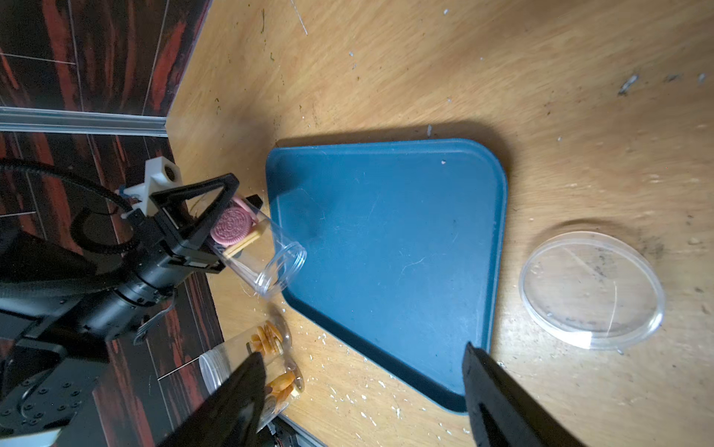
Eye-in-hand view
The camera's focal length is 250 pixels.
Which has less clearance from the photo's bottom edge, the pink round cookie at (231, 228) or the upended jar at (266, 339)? the upended jar
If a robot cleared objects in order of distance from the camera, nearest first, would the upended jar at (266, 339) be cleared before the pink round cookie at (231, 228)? no
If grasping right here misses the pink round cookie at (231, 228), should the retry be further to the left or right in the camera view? left
